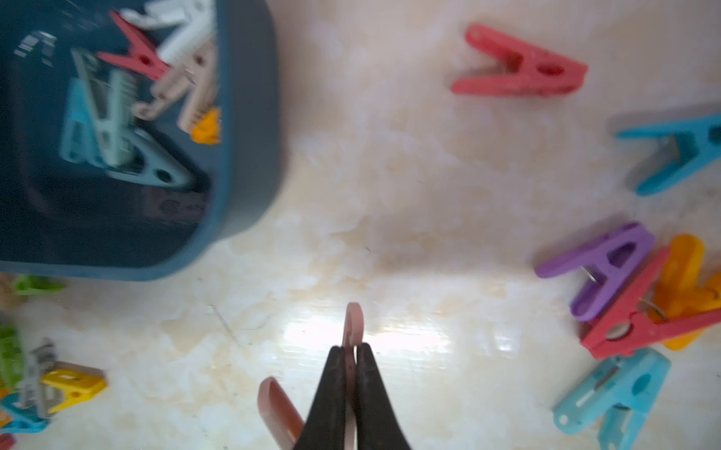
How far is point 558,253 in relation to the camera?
0.133 meters

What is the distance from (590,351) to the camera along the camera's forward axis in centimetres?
12.4

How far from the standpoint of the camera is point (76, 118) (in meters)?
0.179

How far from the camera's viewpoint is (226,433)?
18.7 centimetres

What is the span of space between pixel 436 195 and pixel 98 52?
256 millimetres

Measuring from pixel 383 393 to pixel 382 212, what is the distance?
0.308ft

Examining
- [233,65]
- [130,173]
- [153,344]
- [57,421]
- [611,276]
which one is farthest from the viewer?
[57,421]

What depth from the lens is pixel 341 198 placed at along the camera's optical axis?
15.5 centimetres

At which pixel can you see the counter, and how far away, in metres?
(390, 175), 0.148 metres

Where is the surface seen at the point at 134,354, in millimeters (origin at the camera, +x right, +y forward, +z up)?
(-174, 201, -100)

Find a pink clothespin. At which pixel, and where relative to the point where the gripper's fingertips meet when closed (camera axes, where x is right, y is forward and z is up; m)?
(355, 318), offset (0.000, 0.010, 0.012)

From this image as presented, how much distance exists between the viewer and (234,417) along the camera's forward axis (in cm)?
18.4

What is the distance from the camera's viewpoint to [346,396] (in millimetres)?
75

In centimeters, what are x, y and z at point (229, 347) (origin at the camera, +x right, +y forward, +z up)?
(-8.8, 18.1, -8.5)

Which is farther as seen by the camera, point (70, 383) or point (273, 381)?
point (70, 383)

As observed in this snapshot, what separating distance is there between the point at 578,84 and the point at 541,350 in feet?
0.417

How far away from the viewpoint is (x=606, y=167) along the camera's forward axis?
12.5cm

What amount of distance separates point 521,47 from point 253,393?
0.251 meters

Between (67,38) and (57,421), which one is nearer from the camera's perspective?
(67,38)
